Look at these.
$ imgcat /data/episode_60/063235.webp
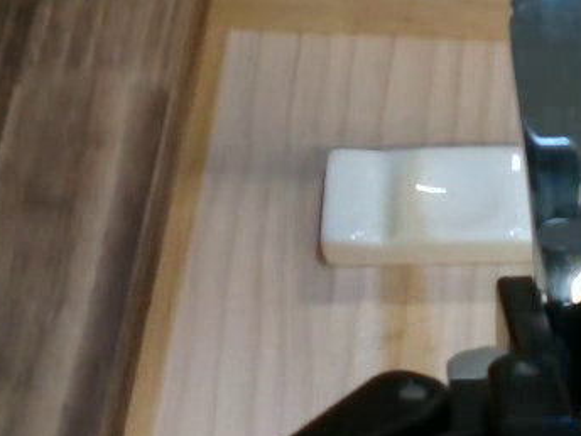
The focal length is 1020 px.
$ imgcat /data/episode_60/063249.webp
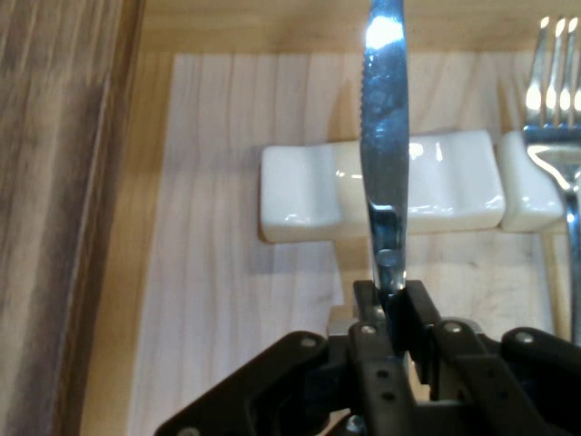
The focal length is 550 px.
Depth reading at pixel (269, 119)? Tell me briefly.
Pixel (269, 119) has a depth from the camera of 27.9 cm.

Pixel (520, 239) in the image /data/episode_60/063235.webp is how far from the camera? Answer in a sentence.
The estimated depth of pixel (520, 239) in the image /data/episode_60/063235.webp from the camera is 36.4 cm.

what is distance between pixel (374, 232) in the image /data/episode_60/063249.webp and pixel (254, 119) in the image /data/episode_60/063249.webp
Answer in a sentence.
A string stretched from pixel (374, 232) in the image /data/episode_60/063249.webp to pixel (254, 119) in the image /data/episode_60/063249.webp would measure 12.8 cm.

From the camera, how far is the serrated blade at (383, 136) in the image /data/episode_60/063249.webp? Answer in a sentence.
The serrated blade at (383, 136) in the image /data/episode_60/063249.webp appears at a camera distance of 16.5 cm.

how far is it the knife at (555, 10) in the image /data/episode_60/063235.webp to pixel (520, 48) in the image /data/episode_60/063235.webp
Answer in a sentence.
The vector from the knife at (555, 10) in the image /data/episode_60/063235.webp to pixel (520, 48) in the image /data/episode_60/063235.webp has a length of 0.8 cm.

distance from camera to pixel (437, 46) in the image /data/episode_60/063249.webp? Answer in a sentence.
The picture puts pixel (437, 46) in the image /data/episode_60/063249.webp at a depth of 27.6 cm.

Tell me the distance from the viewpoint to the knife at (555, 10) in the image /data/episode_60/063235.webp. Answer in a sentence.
In camera coordinates, the knife at (555, 10) in the image /data/episode_60/063235.webp has a depth of 15.9 cm.

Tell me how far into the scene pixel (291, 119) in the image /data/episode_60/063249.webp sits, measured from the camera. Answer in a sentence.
The z-distance from the camera to pixel (291, 119) in the image /data/episode_60/063249.webp is 27.7 cm.

